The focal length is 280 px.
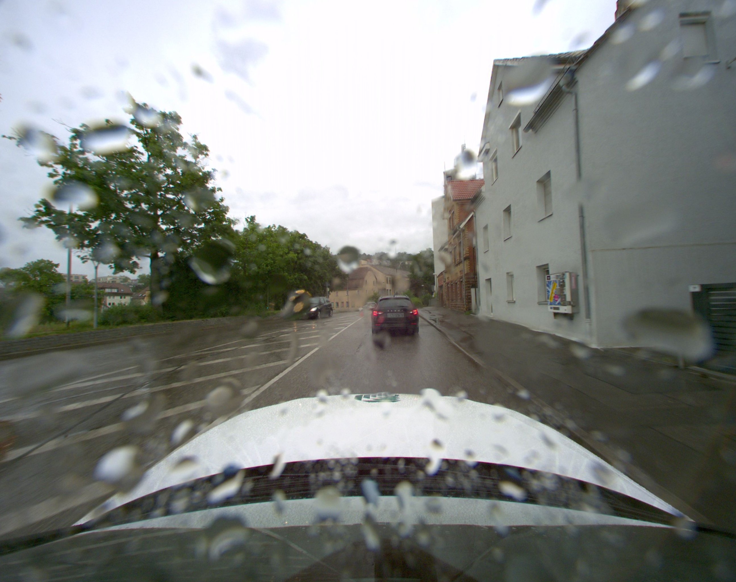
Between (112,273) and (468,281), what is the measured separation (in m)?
20.5

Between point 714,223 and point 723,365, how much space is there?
14.2 feet

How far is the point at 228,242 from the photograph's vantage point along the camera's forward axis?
713 inches

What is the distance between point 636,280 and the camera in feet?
20.6

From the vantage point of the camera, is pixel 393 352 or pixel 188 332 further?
pixel 188 332

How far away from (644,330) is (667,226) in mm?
2420

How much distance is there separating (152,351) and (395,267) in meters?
38.6

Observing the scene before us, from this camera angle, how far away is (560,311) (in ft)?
23.7

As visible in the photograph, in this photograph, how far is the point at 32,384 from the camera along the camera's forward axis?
16.1 ft

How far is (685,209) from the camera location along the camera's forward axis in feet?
20.6

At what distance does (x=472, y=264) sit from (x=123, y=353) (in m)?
17.7

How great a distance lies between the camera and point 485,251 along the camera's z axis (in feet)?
46.0

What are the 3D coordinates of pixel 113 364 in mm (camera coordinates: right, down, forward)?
(-5901, 1690, 6265)

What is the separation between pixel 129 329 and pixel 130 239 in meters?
5.96

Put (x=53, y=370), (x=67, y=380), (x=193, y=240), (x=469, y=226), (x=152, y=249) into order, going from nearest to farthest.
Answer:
(x=67, y=380) < (x=53, y=370) < (x=152, y=249) < (x=193, y=240) < (x=469, y=226)

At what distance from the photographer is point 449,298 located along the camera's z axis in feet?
82.0

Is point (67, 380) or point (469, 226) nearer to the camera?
point (67, 380)

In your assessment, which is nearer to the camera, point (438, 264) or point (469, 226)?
point (469, 226)

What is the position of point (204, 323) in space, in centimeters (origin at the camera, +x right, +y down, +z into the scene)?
(-831, 164, 1356)

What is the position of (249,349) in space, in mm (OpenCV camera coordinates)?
(-3534, 1693, 7885)

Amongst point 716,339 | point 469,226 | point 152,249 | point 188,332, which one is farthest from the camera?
point 469,226

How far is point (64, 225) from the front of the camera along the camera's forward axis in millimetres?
12526

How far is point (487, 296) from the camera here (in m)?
14.3
